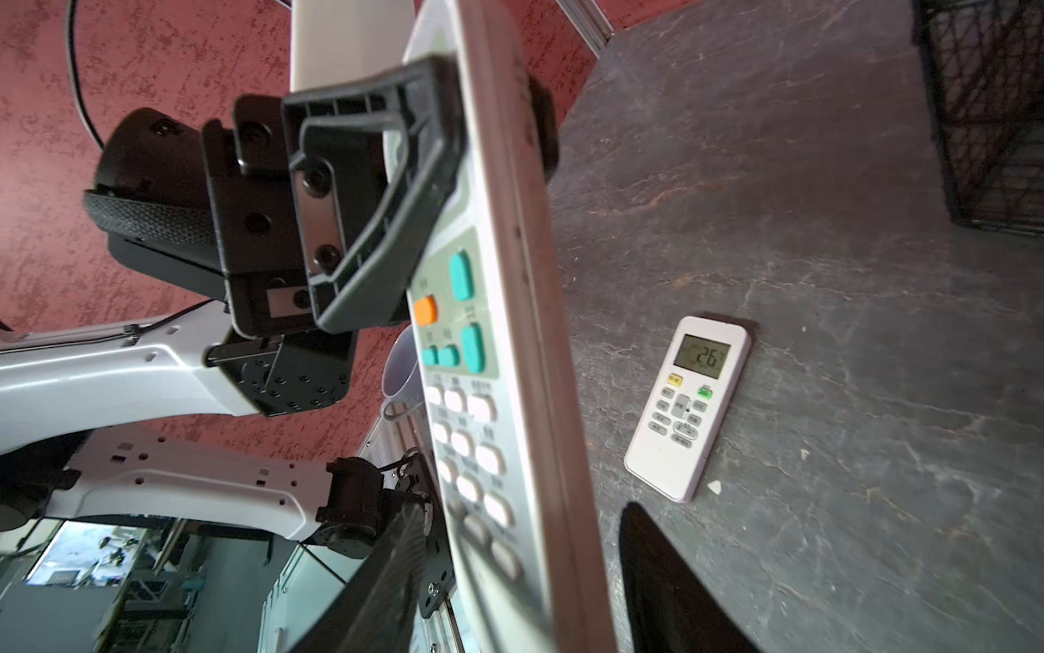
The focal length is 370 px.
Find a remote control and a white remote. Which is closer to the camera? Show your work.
Remote control: at (484, 293), depth ≈ 6.4 cm
White remote: at (683, 413), depth ≈ 28.1 cm
Compare the depths: 6.4 < 28.1
Answer: remote control
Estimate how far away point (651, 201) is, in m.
0.416
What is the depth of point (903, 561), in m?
0.186
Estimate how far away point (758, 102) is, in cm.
36.2
